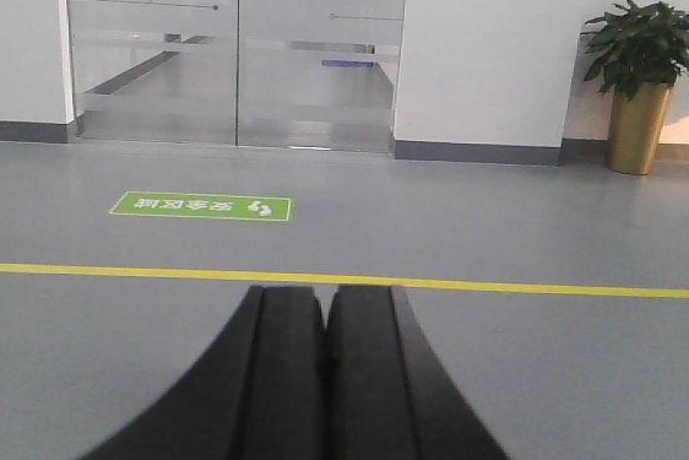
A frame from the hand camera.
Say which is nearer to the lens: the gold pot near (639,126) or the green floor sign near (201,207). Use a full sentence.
Of the gold pot near (639,126) and the green floor sign near (201,207), nearest the camera position is the green floor sign.
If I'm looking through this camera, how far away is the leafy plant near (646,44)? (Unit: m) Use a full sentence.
Relative to the camera, the leafy plant near (646,44) sits at a depth of 3.11 meters.
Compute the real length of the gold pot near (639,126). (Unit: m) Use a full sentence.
Physically, the gold pot near (639,126) is about 0.51 meters in length.
